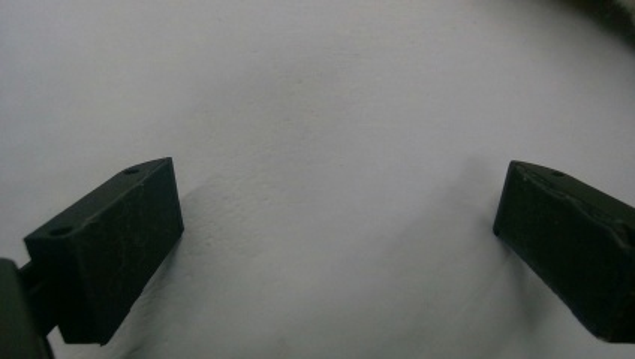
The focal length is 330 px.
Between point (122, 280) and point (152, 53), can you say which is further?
point (152, 53)

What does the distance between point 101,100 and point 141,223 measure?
0.226 ft

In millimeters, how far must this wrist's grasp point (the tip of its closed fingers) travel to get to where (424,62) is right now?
58

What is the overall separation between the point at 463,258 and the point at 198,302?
7.6 centimetres

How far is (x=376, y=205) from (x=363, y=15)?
8.3cm

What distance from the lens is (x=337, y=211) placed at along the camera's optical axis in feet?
0.327

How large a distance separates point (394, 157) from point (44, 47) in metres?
0.137

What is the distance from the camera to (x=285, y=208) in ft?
0.326

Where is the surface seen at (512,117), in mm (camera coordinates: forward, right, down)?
(116, 70, -22)

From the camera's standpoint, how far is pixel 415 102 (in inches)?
4.62

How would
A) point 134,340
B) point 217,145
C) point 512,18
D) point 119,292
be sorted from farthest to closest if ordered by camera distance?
point 512,18
point 217,145
point 134,340
point 119,292

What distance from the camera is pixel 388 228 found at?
9.8 centimetres

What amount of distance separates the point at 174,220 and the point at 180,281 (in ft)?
0.062

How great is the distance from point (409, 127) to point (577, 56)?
0.079 meters

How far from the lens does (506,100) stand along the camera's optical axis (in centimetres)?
11.9

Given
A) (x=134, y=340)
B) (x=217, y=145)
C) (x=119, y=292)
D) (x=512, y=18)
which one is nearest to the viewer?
(x=119, y=292)

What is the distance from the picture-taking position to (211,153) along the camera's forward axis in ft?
0.349

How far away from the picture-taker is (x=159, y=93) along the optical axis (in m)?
0.115

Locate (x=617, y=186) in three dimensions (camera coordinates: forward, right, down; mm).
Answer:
(103, 96, 2)

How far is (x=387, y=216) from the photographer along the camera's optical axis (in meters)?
0.099

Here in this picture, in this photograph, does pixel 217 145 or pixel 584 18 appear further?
pixel 584 18

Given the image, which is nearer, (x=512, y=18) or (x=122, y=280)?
(x=122, y=280)

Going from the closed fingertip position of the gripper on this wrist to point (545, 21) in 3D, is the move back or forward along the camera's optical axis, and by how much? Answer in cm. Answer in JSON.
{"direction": "forward", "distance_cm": 2.3}

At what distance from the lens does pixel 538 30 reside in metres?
0.133

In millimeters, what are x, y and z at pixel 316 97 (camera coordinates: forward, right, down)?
(116, 0, -29)

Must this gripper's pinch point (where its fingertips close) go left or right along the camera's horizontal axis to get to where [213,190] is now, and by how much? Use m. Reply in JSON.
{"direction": "left", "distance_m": 0.042}

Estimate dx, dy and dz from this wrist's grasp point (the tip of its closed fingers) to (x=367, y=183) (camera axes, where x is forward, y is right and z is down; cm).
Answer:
(-0.8, 0.6, -0.1)
